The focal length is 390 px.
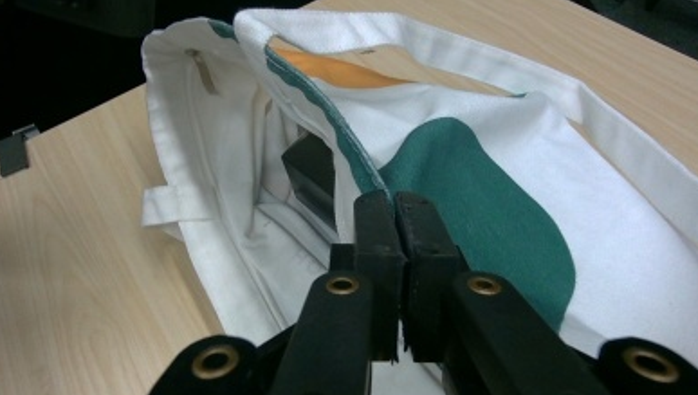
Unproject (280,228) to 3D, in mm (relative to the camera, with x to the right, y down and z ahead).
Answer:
(-44, 20, 253)

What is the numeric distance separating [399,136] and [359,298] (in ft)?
0.640

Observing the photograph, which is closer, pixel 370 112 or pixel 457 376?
pixel 457 376

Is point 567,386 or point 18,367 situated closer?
point 567,386

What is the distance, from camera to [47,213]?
0.308 meters

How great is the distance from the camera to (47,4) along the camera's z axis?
0.443 ft

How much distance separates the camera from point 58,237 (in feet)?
0.971

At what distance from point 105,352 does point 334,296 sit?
24.5 centimetres

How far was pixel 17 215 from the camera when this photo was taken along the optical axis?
310 mm

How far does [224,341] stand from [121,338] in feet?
0.771

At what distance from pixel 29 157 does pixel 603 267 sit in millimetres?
457

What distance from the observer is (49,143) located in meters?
0.351

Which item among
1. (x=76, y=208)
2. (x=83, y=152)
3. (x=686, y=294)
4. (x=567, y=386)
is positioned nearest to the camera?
(x=567, y=386)

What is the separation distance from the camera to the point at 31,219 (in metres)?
0.307

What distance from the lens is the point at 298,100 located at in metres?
0.162

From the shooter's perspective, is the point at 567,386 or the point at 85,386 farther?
the point at 85,386

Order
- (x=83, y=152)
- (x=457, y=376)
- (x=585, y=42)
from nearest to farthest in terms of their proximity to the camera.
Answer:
(x=457, y=376) < (x=83, y=152) < (x=585, y=42)

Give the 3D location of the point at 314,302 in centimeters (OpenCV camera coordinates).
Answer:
(-0.6, 1.8, 6.6)

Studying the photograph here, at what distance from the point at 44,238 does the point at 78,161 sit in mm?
74

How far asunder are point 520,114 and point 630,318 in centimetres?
15.3

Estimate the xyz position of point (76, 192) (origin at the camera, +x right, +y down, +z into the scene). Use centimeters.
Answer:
(-21.9, -0.4, 31.8)

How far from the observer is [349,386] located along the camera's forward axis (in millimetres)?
50

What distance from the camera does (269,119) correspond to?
0.283 metres
